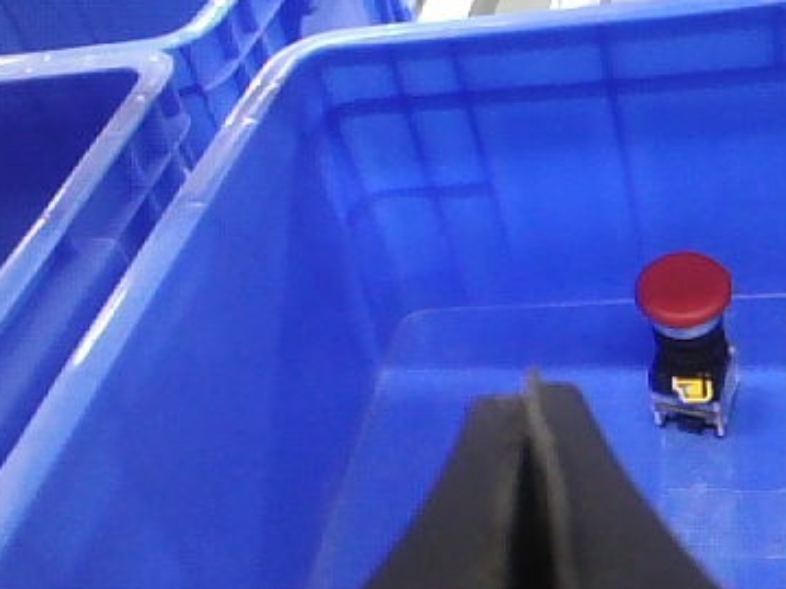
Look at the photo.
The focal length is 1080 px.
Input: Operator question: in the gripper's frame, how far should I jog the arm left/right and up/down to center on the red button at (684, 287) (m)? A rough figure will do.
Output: 0.07 m right and 0.12 m down
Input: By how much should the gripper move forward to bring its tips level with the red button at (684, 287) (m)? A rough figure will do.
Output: approx. 0.29 m
